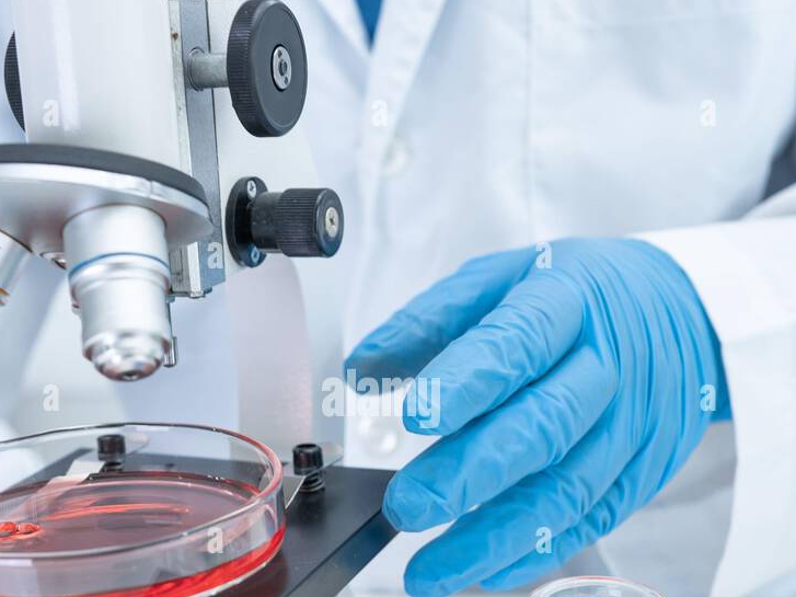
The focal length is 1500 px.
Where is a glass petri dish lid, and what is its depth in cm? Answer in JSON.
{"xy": [88, 523], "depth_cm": 36.2}
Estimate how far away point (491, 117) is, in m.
0.556
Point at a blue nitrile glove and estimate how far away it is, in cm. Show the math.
Pixel: (543, 404)
Edges: (407, 589), (671, 259)
Span in the image = √((671 - 407)² + (589 - 259)²) = 423 px
Physical span ≈ 12.2 cm
Depth = focal length · physical span / span in the image = 1500 · 12.2 / 423 = 43.3 cm
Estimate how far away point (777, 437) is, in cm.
47.6
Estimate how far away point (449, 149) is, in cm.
57.1
